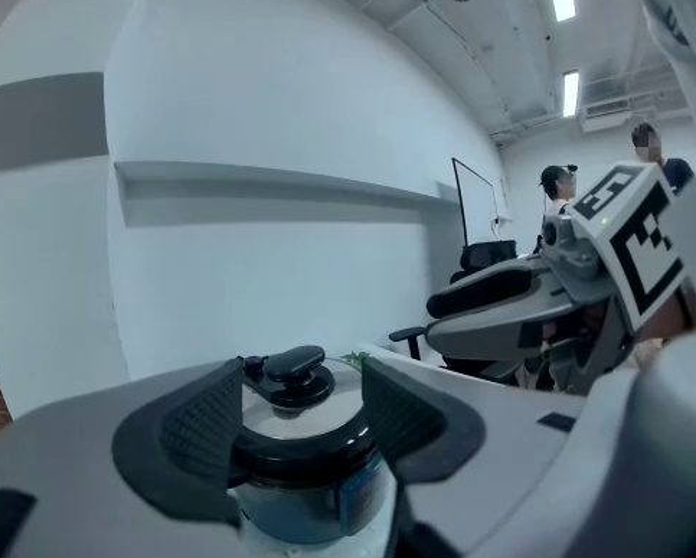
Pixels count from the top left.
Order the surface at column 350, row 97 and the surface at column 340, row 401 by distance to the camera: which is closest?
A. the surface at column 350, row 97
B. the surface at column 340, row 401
B
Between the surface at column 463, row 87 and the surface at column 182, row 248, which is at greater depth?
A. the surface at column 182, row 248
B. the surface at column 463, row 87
B
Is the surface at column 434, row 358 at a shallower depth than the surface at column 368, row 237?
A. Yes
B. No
B
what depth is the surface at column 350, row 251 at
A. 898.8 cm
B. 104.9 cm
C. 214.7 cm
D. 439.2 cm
B
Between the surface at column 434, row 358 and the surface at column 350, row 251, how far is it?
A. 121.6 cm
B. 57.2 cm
A
